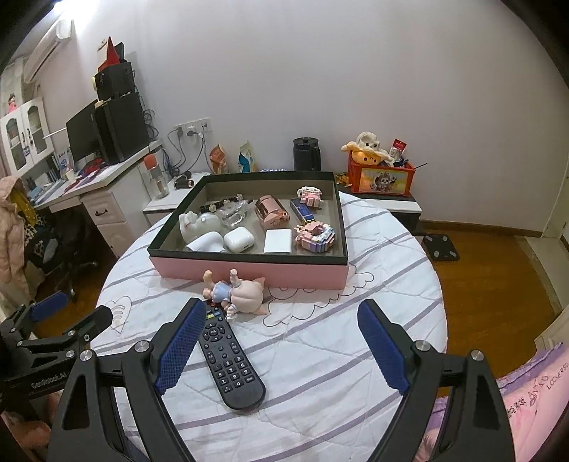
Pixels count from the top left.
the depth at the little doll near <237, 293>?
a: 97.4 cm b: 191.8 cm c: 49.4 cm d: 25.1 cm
d
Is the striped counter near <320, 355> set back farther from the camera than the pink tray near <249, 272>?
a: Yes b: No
b
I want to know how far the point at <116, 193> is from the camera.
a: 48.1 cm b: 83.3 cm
b
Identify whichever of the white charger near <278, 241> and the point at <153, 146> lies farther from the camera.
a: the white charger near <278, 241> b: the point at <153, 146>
b
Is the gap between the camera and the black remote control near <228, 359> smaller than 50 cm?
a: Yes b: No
a
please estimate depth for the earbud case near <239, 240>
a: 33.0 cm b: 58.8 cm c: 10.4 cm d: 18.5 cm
a
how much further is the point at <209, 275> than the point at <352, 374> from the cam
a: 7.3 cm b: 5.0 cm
a
